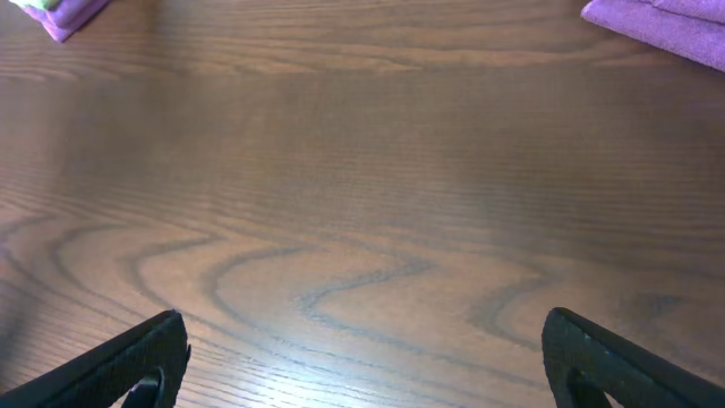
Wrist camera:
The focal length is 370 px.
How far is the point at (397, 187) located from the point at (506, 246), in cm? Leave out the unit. 10
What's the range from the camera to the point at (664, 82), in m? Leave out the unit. 0.28
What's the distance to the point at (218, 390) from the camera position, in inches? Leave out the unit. 12
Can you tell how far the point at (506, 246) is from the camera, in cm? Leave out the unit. 27
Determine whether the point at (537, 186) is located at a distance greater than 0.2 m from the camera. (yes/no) Yes.
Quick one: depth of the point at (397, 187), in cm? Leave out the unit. 31
